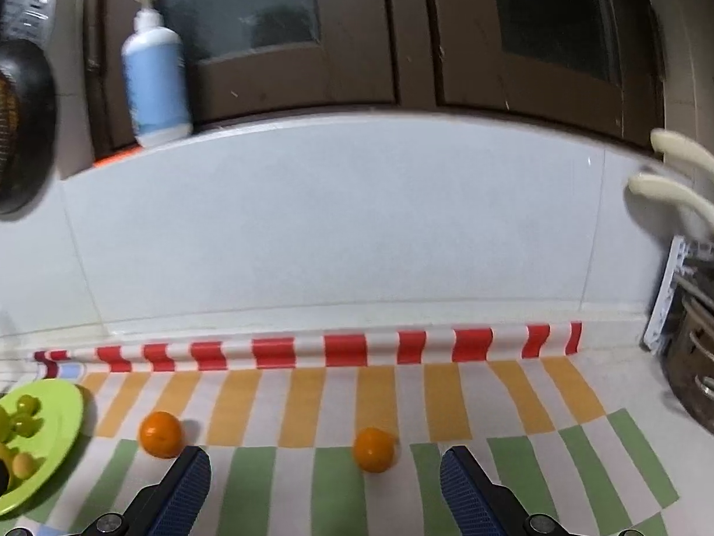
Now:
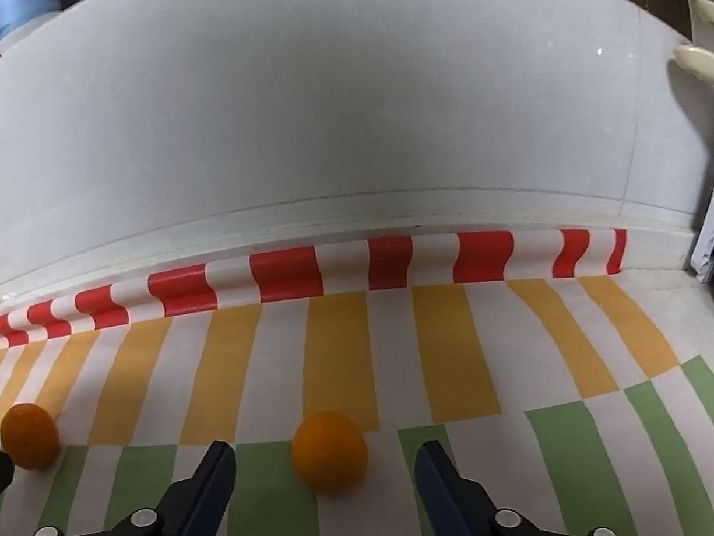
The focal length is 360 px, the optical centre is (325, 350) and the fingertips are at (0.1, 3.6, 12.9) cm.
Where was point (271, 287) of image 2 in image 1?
[333, 357]
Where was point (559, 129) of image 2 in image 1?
[534, 250]
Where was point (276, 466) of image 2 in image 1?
[341, 460]
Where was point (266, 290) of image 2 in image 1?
[329, 359]
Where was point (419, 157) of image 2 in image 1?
[436, 279]
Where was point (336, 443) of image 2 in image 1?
[379, 446]
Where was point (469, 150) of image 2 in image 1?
[468, 274]
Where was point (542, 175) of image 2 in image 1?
[519, 286]
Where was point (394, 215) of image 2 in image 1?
[417, 316]
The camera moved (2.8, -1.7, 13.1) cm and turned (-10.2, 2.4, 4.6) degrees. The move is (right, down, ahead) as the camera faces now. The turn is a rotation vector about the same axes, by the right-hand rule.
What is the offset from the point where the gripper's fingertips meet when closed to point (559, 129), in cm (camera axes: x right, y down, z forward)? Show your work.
Same point in image 1: (534, 250)
Lens distortion: too large to triangulate
Depth by eye ≈ 17.7 cm
Right of the camera ≈ 16.5 cm
Down from the camera ≈ -15.5 cm
From the fingertips = (right, down, depth) - fingertips = (16.5, -15.5, 17.7) - (0.1, 3.6, 12.9) = (16.4, -19.1, 4.8) cm
Would closing now pinch that exact spot? no
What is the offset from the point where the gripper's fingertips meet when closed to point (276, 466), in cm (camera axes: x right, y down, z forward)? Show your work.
Same point in image 1: (341, 460)
Lens distortion: small
With the camera's turn undone = (341, 460) rotated by (10.2, -2.4, -4.6) degrees = (331, 392)
Shift in y = 392 - 466 = -74 px
Pixels from centre = 392 - 350 = 42 px
Depth = (focal length × move down - pixels from centre × move ahead) / shift = (360 × (-1.7) - 42 × 13.1) / (-74) = (-612 - 550.2) / (-74) = -1162.2 / (-74) = 15.7 cm
Right of the camera ≈ -2.2 cm
Down from the camera ≈ 5.3 cm
From the fingertips = (right, down, depth) - fingertips = (-2.2, 5.3, 15.7) - (0.1, 3.6, 12.9) = (-2.3, 1.7, 2.8) cm
Would closing now pinch that exact spot? no
